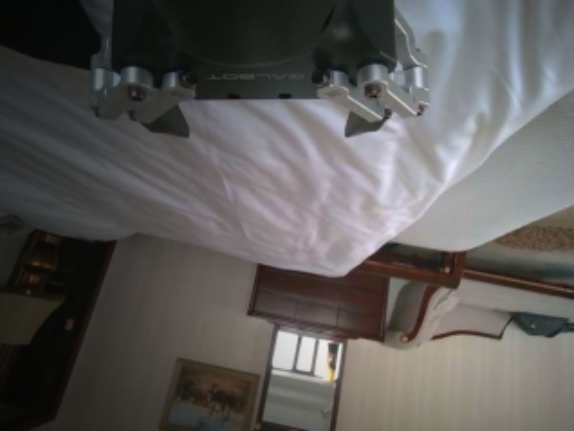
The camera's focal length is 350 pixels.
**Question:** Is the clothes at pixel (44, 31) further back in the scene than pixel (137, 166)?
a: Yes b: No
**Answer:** b

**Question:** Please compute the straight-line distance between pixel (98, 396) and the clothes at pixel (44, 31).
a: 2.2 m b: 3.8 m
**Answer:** b

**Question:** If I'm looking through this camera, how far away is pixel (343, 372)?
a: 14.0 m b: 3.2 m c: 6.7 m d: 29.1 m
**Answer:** b

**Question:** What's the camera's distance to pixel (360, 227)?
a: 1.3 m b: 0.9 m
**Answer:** b

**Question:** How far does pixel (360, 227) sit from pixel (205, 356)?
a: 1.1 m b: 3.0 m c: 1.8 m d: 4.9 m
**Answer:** b

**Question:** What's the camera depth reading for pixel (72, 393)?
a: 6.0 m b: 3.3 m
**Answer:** b

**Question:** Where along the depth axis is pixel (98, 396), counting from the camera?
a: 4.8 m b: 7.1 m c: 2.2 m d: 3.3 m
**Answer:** d

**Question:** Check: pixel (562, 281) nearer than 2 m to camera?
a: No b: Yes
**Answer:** a

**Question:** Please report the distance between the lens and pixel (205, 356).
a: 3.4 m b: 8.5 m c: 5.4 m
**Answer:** a

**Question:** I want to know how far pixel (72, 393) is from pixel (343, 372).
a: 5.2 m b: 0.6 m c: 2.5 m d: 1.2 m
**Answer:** c

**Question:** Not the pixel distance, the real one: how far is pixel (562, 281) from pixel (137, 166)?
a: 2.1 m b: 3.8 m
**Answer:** b

